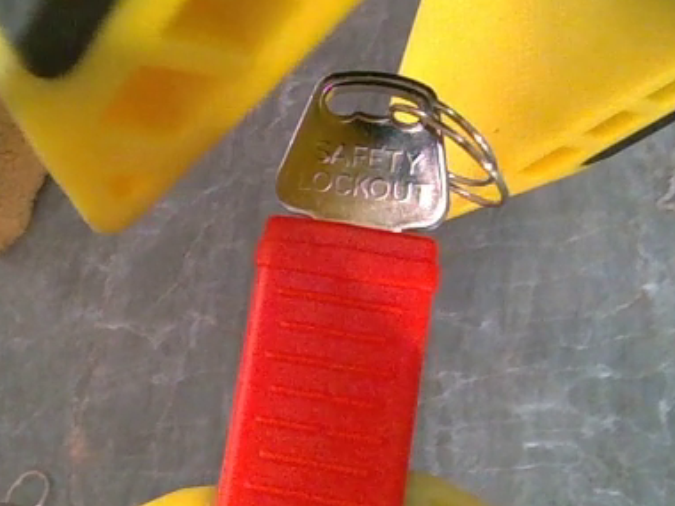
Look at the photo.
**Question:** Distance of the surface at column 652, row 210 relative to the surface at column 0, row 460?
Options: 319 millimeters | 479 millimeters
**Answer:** 319 millimeters

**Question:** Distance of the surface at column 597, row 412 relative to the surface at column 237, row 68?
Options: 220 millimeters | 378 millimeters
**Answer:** 220 millimeters

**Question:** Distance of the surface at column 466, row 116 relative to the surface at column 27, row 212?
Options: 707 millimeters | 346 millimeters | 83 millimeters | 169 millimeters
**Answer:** 346 millimeters

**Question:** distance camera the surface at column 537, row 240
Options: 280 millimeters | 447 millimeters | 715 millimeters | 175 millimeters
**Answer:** 280 millimeters

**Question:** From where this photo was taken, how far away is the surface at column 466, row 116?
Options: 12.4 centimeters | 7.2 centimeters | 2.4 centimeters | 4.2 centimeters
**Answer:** 12.4 centimeters

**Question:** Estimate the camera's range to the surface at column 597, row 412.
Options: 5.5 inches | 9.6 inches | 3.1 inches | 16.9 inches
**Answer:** 9.6 inches

